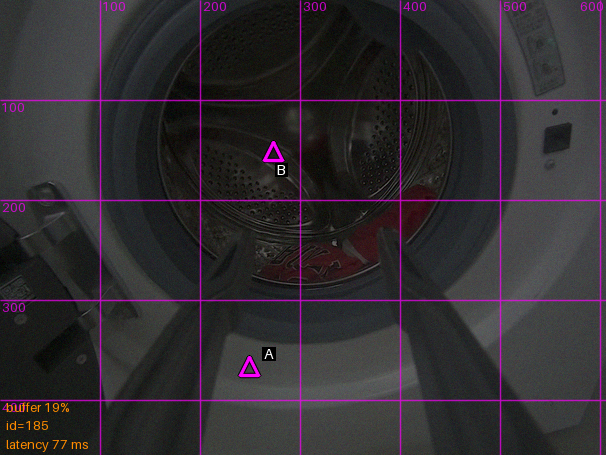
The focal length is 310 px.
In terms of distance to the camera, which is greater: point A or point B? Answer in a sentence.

Given point A and point B, the farther one from the lens is point B.

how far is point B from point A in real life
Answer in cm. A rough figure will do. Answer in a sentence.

In the real scene, point A and point B are separated by 41 cm, point to point.

